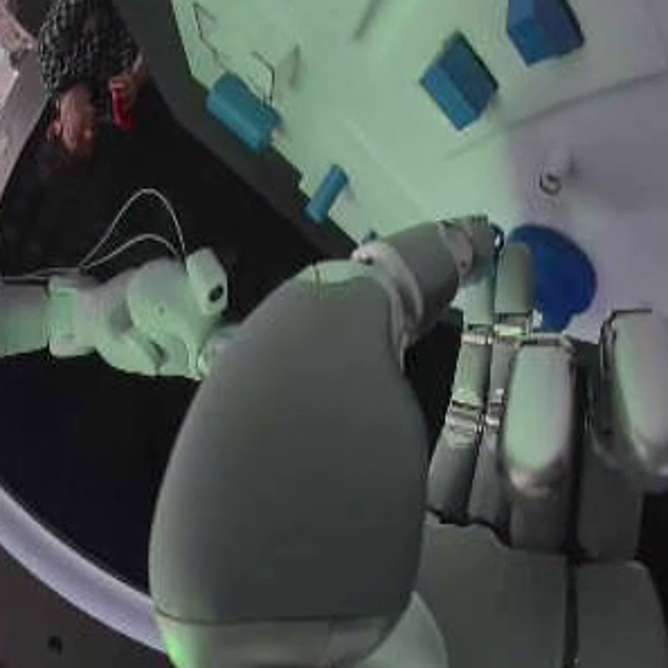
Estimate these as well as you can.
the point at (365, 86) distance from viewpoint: 15 cm
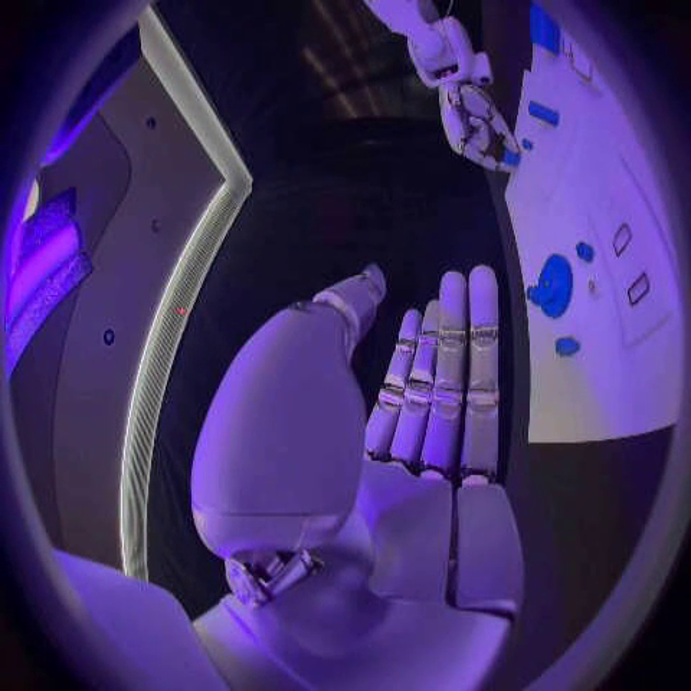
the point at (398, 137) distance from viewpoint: 107 cm
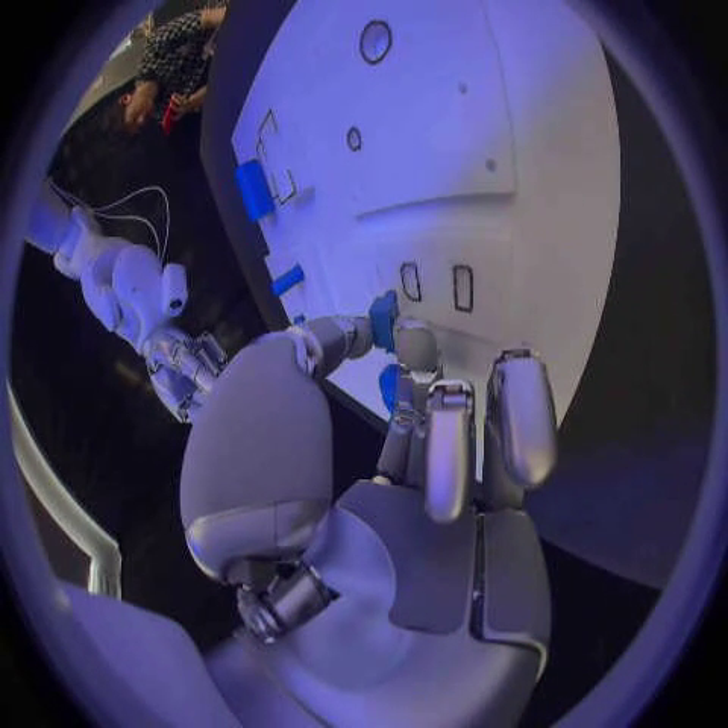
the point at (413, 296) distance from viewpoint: 14 cm
